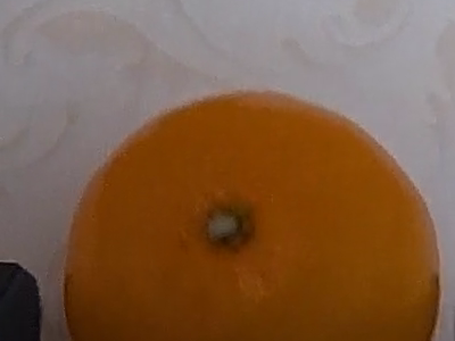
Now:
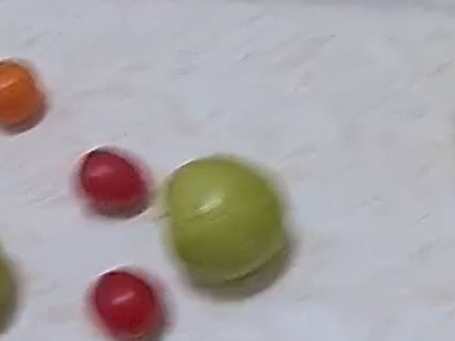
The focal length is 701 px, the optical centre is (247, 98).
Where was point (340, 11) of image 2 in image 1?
out of view
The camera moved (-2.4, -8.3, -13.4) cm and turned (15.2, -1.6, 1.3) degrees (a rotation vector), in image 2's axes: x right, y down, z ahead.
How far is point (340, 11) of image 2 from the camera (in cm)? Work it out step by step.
In image 1: out of view, so can't triangulate
Depth by eye ≈ 42.8 cm
